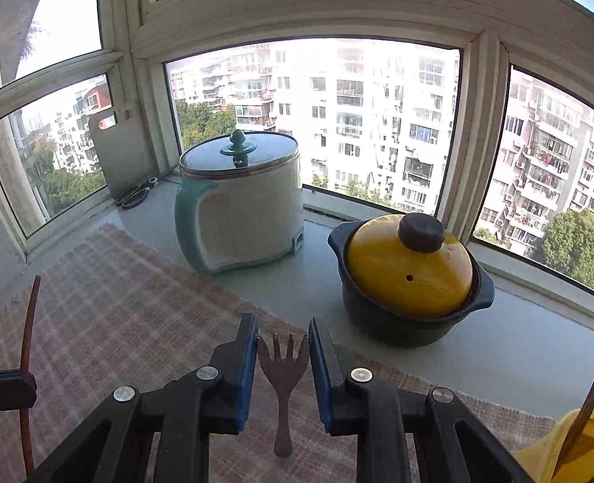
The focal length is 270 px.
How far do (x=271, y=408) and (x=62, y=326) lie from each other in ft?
1.09

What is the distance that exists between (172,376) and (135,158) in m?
0.57

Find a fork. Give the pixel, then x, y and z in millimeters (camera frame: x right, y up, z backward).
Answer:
(283, 369), at (-6, -57, -114)

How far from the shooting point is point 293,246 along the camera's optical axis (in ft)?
1.31

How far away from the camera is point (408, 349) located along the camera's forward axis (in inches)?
10.79

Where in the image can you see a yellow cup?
(588,457)

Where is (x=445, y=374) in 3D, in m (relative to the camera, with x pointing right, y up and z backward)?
(0.167, -0.144, -0.243)

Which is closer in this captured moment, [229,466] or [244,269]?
[229,466]

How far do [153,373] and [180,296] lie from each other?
4.61 inches

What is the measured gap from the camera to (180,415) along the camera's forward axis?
0.06 metres

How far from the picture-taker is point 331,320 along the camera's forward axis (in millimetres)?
313

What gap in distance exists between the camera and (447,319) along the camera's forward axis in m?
0.21

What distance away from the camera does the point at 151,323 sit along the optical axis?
0.30 meters

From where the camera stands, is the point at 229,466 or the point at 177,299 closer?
the point at 229,466

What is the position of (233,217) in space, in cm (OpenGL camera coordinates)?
(-7.6, 3.0, -32.2)

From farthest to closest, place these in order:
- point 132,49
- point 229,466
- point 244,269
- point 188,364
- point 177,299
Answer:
point 132,49 → point 244,269 → point 177,299 → point 188,364 → point 229,466

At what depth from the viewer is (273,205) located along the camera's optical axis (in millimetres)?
340

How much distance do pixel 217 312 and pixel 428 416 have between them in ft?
0.97

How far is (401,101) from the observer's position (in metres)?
0.34
